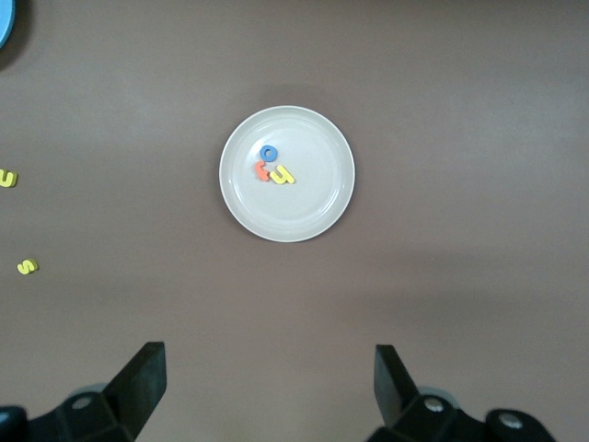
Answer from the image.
[request] How far back from the lens is the beige plate @ column 313, row 207 (inches)?
[reply] Estimated at 21.5 inches.
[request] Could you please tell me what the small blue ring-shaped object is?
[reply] It appears to be a small toy letter O.
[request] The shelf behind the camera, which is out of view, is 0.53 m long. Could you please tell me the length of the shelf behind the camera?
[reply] 0.53 m
[request] Depth reading at the spot at pixel column 67, row 309 (inches)?
[reply] About 22.7 inches.
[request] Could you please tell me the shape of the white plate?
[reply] Round, like a circle.
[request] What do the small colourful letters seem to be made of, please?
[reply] They seem to be made of plastic or foam.
[request] what is distance of the spot at pixel column 558, row 19 to the camera
(Unit: inches)
[reply] The camera is 20.2 inches from the spot at pixel column 558, row 19.
